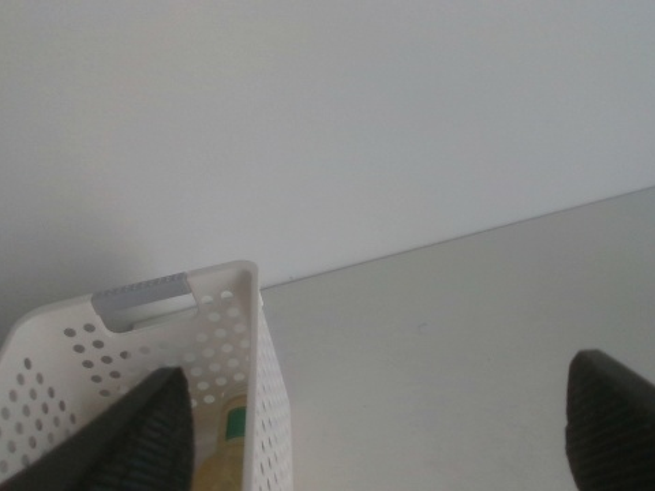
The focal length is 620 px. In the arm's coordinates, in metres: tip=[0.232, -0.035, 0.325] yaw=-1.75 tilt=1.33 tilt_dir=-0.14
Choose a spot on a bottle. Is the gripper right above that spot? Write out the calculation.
Bottle: pixel (221, 469)
Spot straight below the gripper: below the image
Error right in the image ~ -0.145 m
Error up in the image ~ 0.184 m
Image right, in the arm's axes = (cos(yaw), sin(yaw)) = (cos(-1.75), sin(-1.75)) = (-0.178, -0.984)
Image up, in the arm's axes = (-sin(yaw), cos(yaw)) = (0.984, -0.178)
Move = error right * image right + error up * image up = -0.145 * (-0.178, -0.984) + 0.184 * (0.984, -0.178) = (0.207, 0.110) m
Goal = tip + move = (0.232, -0.035) + (0.207, 0.110) = (0.439, 0.075) m
Length of the move = sqrt(0.207**2 + 0.110**2) = 0.234 m
Lined up (within 0.02 m)? 0.234 >= 0.02, so no
